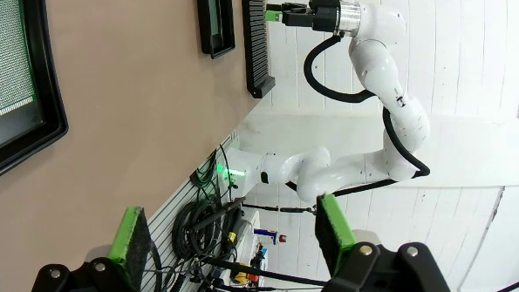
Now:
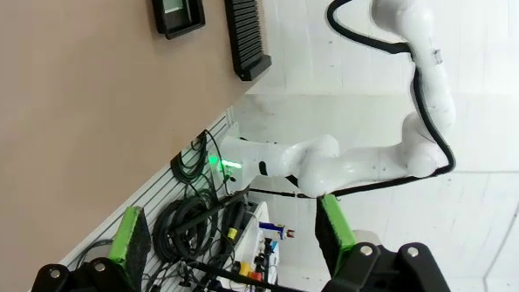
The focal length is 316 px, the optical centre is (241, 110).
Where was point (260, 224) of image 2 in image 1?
[255, 230]
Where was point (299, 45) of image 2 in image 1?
[287, 69]
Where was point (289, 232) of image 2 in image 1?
[281, 237]
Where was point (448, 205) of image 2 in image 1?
[423, 219]
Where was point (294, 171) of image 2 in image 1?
[292, 178]
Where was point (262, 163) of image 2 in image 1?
[263, 172]
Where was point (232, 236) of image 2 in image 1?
[232, 239]
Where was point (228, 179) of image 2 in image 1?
[232, 187]
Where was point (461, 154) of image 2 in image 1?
[435, 172]
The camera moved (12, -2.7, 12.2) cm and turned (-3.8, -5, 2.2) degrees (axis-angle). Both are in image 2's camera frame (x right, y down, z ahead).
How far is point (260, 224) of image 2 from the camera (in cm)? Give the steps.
In image 1: (255, 230)
Lens distortion: too large to triangulate
Estimated depth ≈ 125.7 cm
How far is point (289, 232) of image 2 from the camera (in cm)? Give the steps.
In image 1: (281, 237)
Lens distortion: too large to triangulate
Estimated depth ≈ 121.0 cm
